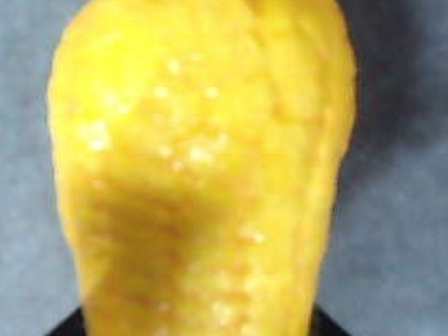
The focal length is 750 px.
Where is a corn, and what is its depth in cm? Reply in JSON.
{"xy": [203, 81], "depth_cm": 9.0}
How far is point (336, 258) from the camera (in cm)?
14.1
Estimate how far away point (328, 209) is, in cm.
10.7
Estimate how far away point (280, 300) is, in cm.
10.3
